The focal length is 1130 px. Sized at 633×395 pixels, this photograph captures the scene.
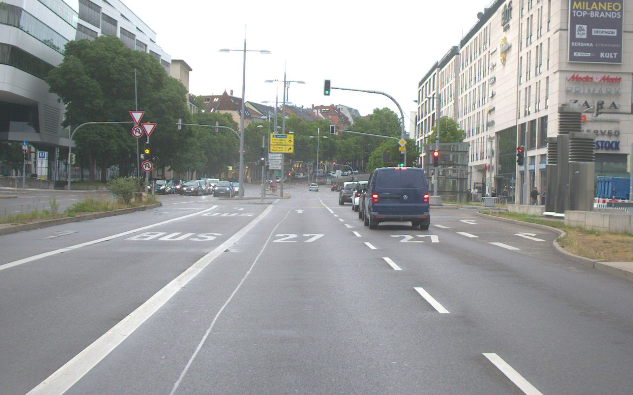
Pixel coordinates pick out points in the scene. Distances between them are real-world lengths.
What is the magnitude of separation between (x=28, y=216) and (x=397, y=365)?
2851cm

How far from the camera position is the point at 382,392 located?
8.47 metres

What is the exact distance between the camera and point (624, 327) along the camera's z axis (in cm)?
1235

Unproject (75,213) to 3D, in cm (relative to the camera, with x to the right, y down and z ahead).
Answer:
(-813, 67, 3846)

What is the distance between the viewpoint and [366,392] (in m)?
8.43

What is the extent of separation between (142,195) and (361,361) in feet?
160

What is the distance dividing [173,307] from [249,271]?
5089mm

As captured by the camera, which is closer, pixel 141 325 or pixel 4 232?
pixel 141 325

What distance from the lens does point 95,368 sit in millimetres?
9445

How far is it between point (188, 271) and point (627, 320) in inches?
311

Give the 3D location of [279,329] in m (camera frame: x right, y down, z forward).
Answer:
(-0.36, 1.42, 11.91)

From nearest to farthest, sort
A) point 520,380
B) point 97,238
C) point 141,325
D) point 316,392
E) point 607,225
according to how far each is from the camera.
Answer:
point 316,392
point 520,380
point 141,325
point 97,238
point 607,225

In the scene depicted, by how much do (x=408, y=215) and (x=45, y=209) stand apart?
1257 cm

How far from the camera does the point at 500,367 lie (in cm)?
958

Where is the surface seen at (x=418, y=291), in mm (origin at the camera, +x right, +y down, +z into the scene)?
(1459, 1359, 15814)

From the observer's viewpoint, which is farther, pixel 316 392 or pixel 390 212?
pixel 390 212

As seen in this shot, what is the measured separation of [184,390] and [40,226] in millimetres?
25218

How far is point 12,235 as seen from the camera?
91.3 ft

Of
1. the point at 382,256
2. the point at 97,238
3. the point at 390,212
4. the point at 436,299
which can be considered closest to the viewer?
the point at 436,299

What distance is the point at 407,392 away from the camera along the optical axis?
333 inches

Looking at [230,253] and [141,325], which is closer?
[141,325]

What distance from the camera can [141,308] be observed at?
43.9ft

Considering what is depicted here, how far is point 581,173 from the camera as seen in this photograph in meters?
38.2
